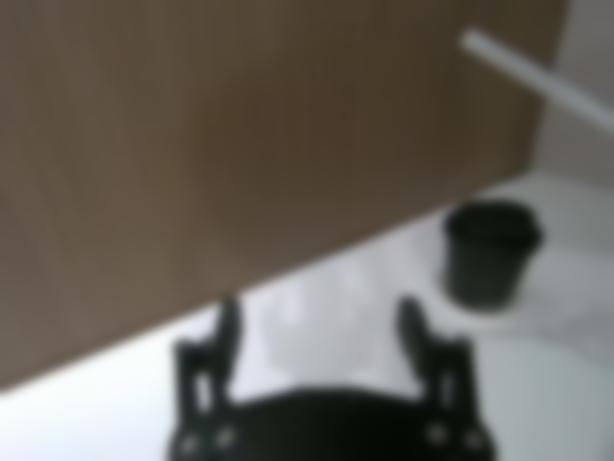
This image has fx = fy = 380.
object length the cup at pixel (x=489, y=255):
4.4 inches.
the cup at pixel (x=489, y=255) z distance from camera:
13.2 inches.
